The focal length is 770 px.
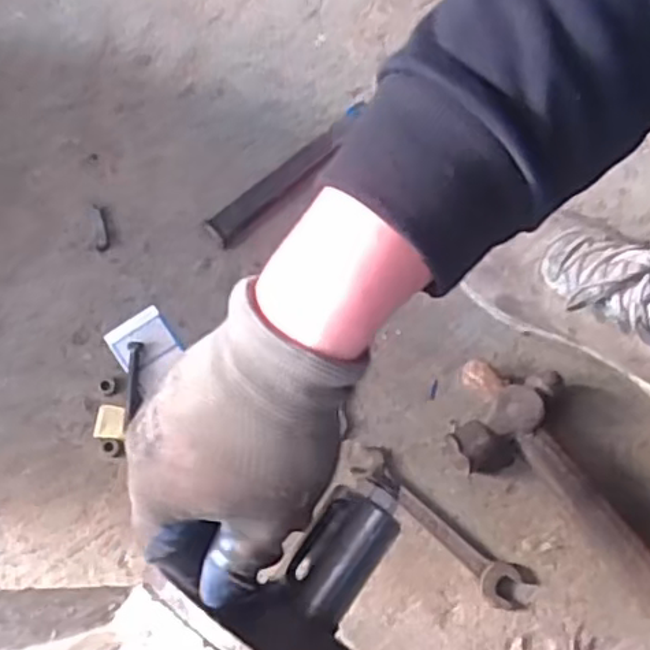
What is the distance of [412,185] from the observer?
308mm

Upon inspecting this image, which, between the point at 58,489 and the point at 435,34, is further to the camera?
the point at 58,489

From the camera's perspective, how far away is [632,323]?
628 mm

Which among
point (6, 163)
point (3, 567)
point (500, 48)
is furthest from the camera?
point (6, 163)

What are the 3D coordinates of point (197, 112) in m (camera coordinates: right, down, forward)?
(-0.132, -0.213, 0.798)

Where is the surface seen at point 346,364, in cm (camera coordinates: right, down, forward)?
(0.8, 1.7, 31.6)

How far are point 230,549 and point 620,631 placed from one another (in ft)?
1.483

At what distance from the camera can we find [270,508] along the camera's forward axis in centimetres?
32.1

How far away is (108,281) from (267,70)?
274 mm

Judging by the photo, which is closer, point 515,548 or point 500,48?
point 500,48

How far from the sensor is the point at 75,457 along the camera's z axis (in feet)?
2.190

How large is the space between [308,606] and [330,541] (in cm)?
3.7

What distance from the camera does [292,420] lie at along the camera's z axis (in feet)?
1.027

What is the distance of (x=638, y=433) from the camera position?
0.716 metres

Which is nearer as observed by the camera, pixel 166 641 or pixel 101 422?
pixel 166 641

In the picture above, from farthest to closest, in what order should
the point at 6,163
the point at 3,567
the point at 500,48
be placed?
the point at 6,163
the point at 3,567
the point at 500,48

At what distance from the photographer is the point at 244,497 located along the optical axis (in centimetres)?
31.7

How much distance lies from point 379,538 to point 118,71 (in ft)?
1.918

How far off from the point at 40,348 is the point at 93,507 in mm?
161

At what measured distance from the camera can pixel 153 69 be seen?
31.65 inches

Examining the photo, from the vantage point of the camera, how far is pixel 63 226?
2.425ft

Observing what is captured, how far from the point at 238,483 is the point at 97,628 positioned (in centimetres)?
13.2

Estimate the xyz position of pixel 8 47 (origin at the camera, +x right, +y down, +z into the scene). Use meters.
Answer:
(-0.329, -0.285, 0.796)
